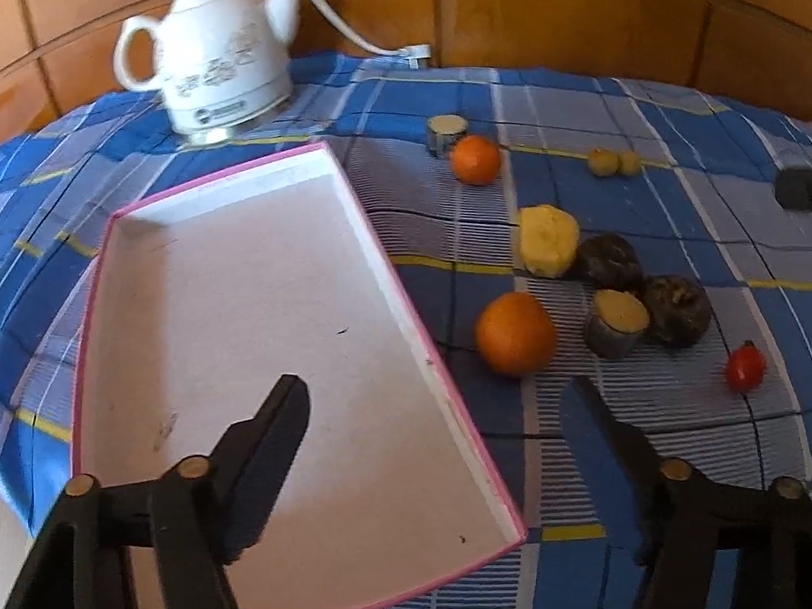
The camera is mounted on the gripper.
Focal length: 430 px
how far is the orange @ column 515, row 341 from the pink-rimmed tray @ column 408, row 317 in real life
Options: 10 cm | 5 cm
5 cm
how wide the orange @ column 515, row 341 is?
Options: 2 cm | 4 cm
4 cm
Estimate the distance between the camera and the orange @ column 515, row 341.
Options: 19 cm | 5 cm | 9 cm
19 cm
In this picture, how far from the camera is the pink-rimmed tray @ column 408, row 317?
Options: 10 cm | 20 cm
20 cm
